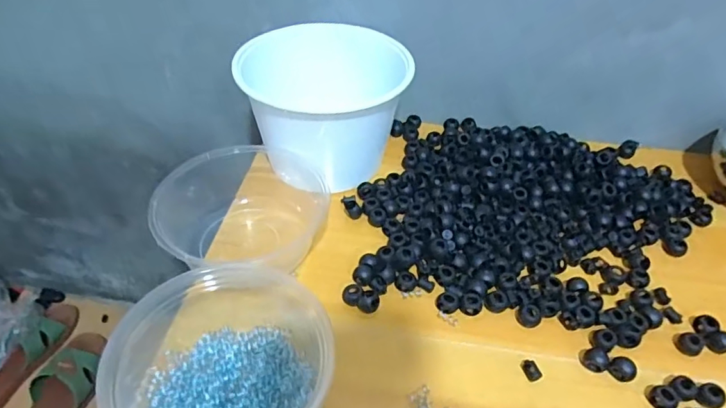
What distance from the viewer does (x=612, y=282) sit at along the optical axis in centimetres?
43.0

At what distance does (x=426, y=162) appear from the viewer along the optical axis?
1.718 ft

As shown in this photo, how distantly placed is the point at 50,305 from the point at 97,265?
0.444ft

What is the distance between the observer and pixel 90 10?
22.25 inches

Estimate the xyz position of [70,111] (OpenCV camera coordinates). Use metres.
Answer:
(-0.383, -0.121, 0.662)

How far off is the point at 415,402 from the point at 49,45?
0.583 m

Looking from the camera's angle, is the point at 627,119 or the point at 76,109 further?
the point at 76,109

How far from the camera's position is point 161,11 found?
0.551 m

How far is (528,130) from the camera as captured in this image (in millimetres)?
575

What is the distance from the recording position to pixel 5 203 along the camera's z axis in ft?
2.709

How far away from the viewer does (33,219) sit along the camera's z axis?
82.5cm

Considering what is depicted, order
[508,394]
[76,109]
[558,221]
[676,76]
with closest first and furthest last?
1. [508,394]
2. [558,221]
3. [676,76]
4. [76,109]

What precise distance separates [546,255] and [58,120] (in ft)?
2.074

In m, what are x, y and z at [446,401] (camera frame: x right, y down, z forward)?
(0.058, 0.138, 0.352)

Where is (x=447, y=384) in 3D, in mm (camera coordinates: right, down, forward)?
(61, 130, 363)

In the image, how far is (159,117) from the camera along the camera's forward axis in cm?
64.8

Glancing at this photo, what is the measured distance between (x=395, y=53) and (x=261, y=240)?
0.715 feet

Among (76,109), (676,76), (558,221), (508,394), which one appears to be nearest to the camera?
(508,394)

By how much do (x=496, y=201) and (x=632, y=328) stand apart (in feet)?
0.524

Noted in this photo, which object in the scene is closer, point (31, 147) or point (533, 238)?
point (533, 238)

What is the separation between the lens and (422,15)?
53.0 cm

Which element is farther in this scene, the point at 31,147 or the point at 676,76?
the point at 31,147

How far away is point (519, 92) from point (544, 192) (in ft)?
0.432
